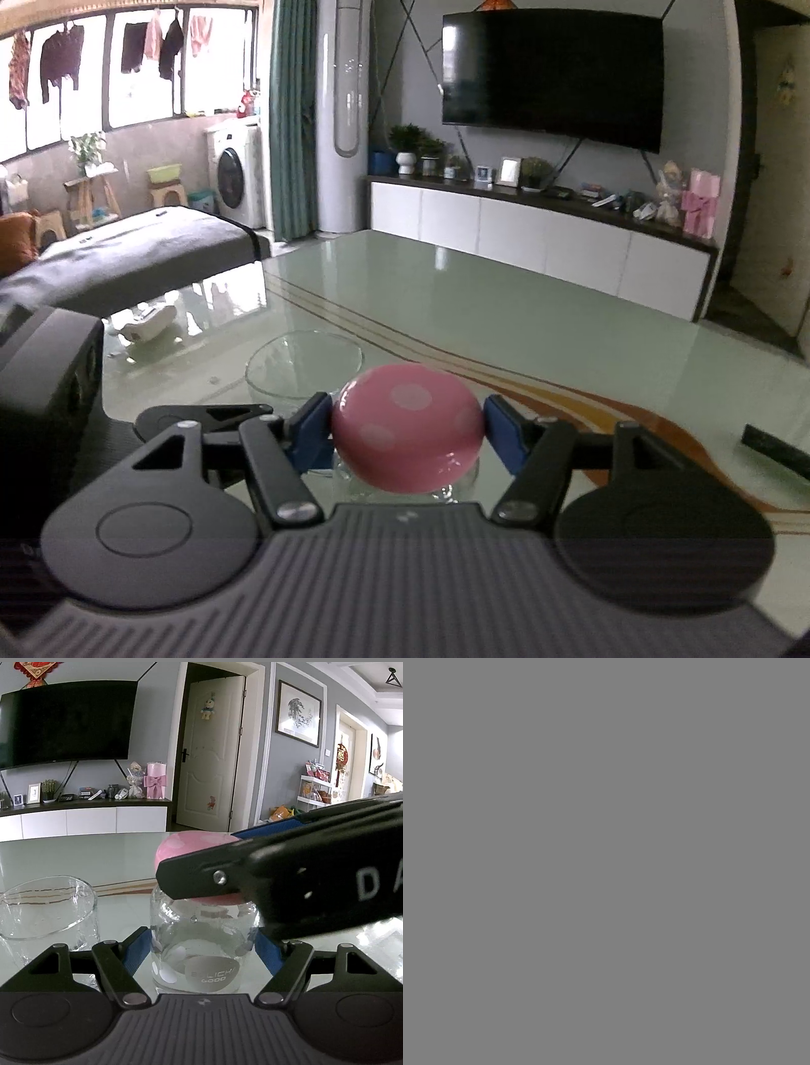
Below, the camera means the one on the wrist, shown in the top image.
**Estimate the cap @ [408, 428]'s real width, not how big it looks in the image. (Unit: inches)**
2.1 inches

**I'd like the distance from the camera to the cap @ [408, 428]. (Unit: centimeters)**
11.9 centimeters

